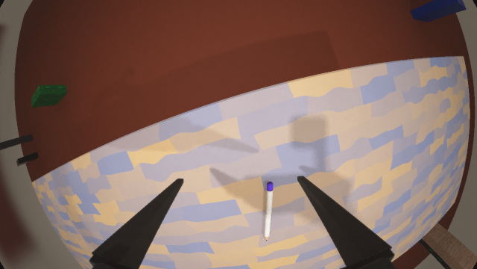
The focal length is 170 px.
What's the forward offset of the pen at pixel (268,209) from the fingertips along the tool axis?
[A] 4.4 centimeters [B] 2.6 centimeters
[A]
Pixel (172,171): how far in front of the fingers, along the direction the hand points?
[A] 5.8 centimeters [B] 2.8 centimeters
[A]
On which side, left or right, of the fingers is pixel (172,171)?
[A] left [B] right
[A]
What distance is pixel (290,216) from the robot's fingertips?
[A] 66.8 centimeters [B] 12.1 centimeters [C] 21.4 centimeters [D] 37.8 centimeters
[B]
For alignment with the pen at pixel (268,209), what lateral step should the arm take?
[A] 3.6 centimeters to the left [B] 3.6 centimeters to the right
[B]
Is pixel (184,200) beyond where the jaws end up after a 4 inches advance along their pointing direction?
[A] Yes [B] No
[B]
